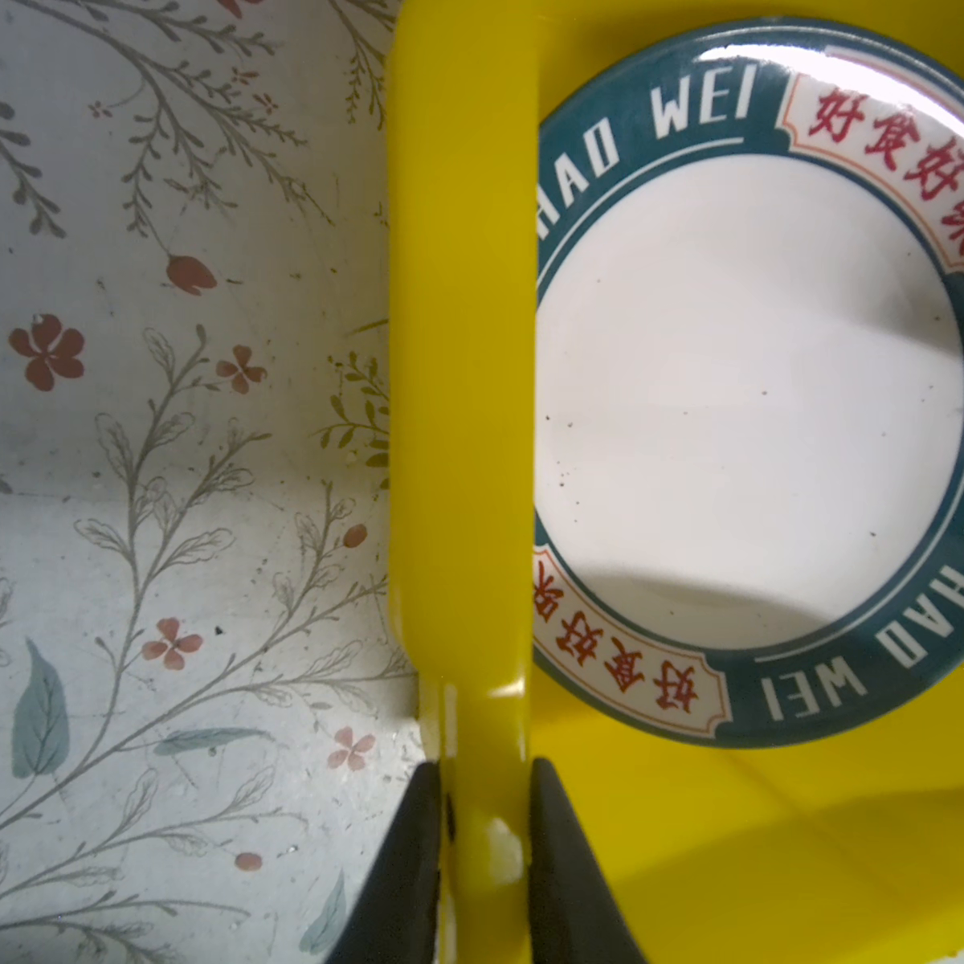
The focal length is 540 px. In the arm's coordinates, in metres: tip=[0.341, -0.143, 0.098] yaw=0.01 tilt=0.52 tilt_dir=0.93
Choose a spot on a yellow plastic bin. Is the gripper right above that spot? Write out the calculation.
Yellow plastic bin: pixel (884, 841)
Where the gripper would land: (476, 795)
Error right in the picture: about 0.112 m
Error up in the picture: about -0.038 m
Picture right, in the arm's axes = (cos(yaw), sin(yaw)) = (cos(0.01), sin(0.01)) = (1.000, 0.010)
Picture up, in the arm's axes = (-sin(yaw), cos(yaw)) = (-0.010, 1.000)
Move = error right * picture right + error up * picture up = 0.112 * (1.000, 0.010) + (-0.038) * (-0.010, 1.000) = (0.112, -0.037) m
Target = tip + move = (0.341, -0.143) + (0.112, -0.037) = (0.453, -0.180) m
Distance to move = sqrt(0.112^2 + (-0.037)^2) = 0.118 m
Lined up (within 0.02 m)? 0.118 >= 0.02, so no
